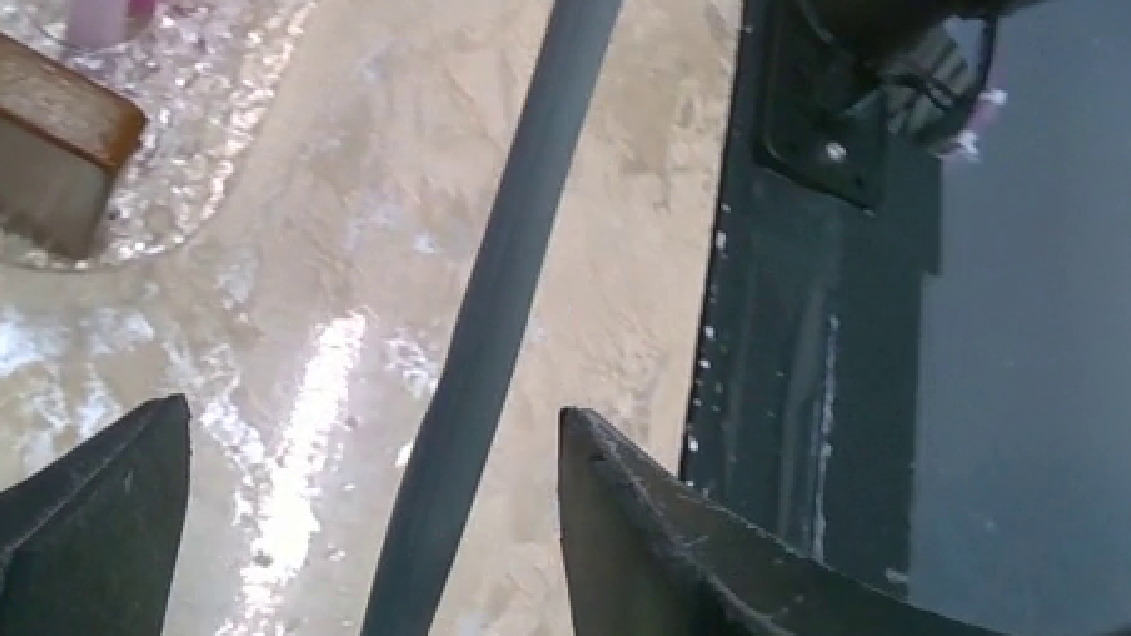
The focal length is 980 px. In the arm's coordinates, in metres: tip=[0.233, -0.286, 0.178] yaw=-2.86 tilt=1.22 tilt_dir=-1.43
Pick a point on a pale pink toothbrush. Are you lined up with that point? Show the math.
Pale pink toothbrush: at (98, 8)
Going straight down, the gripper lands at: (190, 524)
Error right in the image ~ -0.046 m
Error up in the image ~ 0.127 m
Image right, in the arm's axes = (cos(yaw), sin(yaw)) = (cos(-2.86), sin(-2.86)) = (-0.961, -0.278)
Image up, in the arm's axes = (-sin(yaw), cos(yaw)) = (0.278, -0.961)
Move = error right * image right + error up * image up = -0.046 * (-0.961, -0.278) + 0.127 * (0.278, -0.961) = (0.080, -0.109) m
New position = tip + move = (0.233, -0.286) + (0.080, -0.109) = (0.313, -0.395) m
Length of the move = sqrt(0.080**2 + (-0.109)**2) = 0.135 m
Lined up (within 0.02 m)? 0.135 >= 0.02, so no
